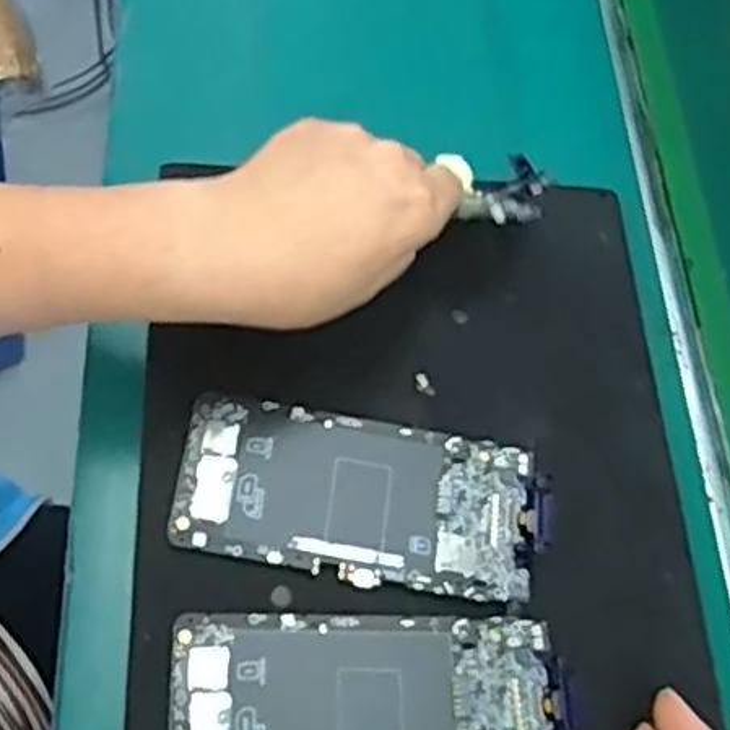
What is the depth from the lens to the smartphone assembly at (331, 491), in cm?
43.0
